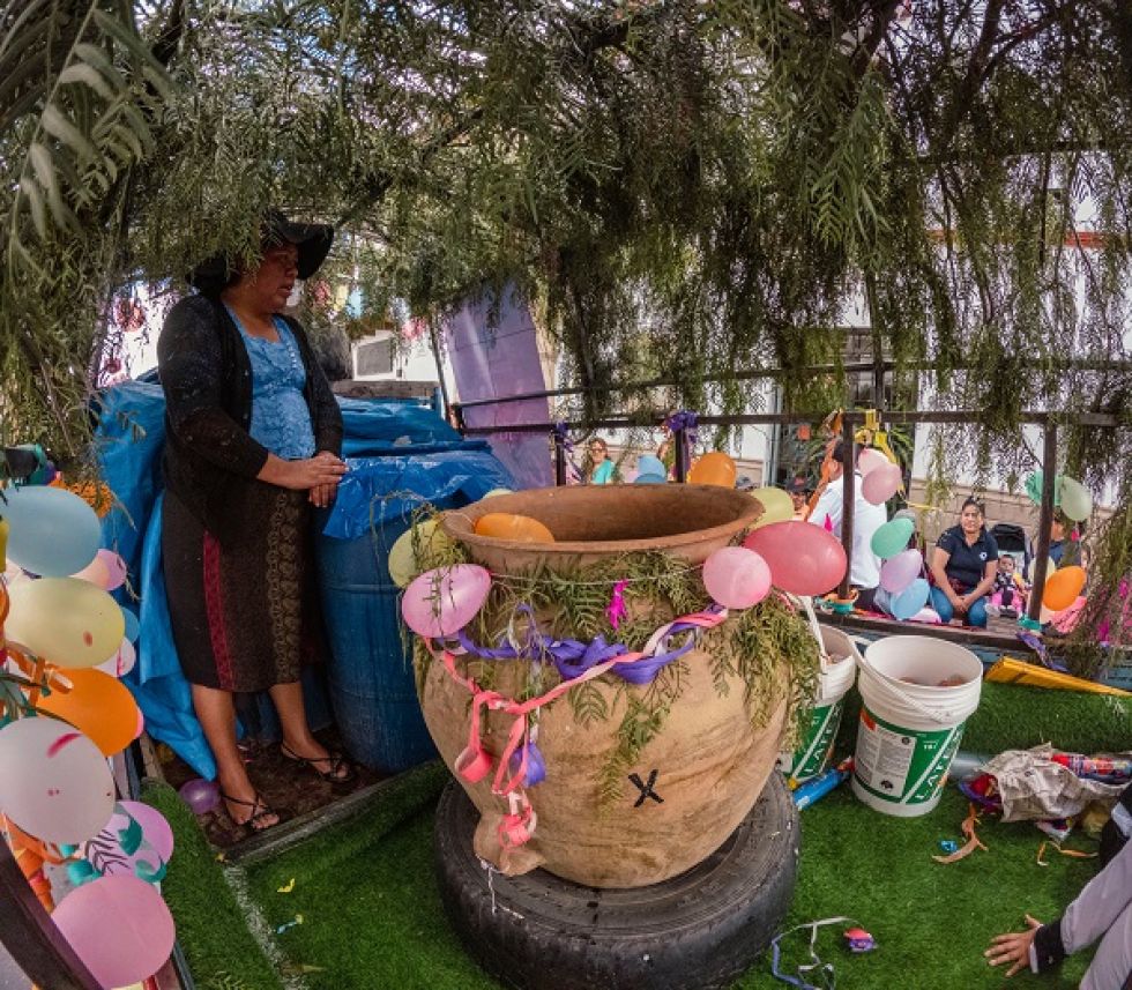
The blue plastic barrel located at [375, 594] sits 217cm from the camera.
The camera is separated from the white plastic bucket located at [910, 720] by 203cm.
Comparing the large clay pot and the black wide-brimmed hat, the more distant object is the black wide-brimmed hat.
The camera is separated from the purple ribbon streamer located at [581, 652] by 143cm.
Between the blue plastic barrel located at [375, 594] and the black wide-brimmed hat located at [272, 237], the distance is 87cm.
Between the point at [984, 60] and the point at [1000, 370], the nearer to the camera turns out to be the point at [984, 60].
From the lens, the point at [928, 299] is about 174cm away.
